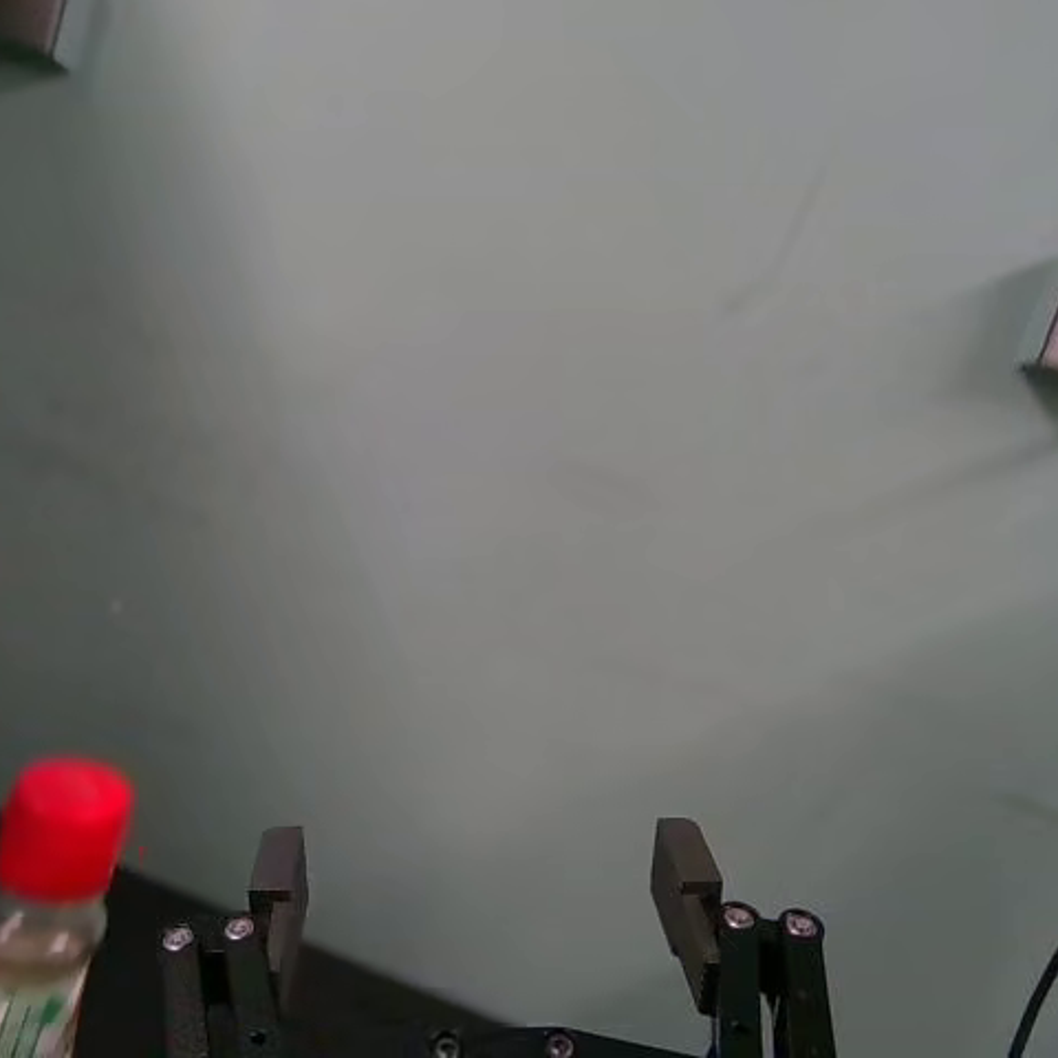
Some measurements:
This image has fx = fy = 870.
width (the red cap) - 3.1 centimeters
